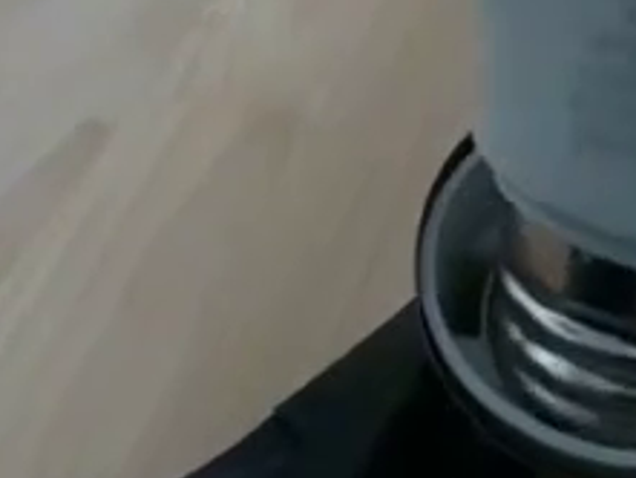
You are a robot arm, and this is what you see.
[request] distance camera pixel (358,162)
(in centimeters) No need to be exact.
[reply] I'd estimate 19 centimeters.
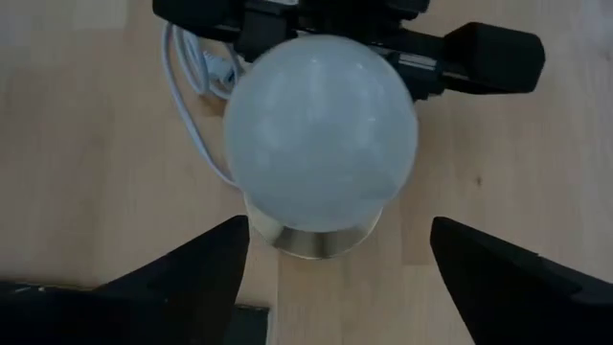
[request] distance camera the lightbulb seen at (321,129)
(in centimeters) No need to be exact.
[reply] I'd estimate 9 centimeters.
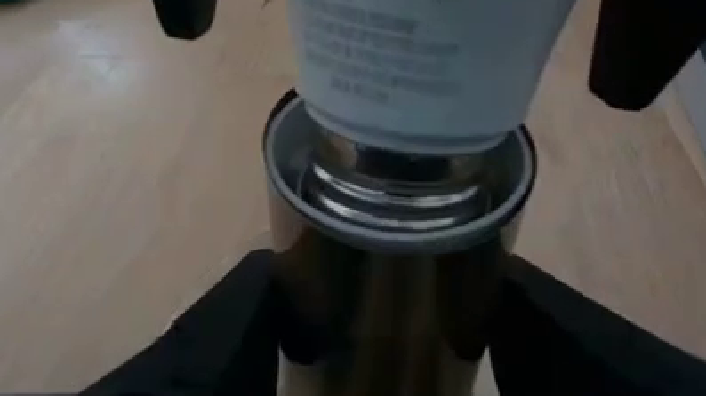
[request] distance camera the brass-coloured socket seen at (390,332)
(in centimeters) No need to be exact.
[reply] I'd estimate 9 centimeters.
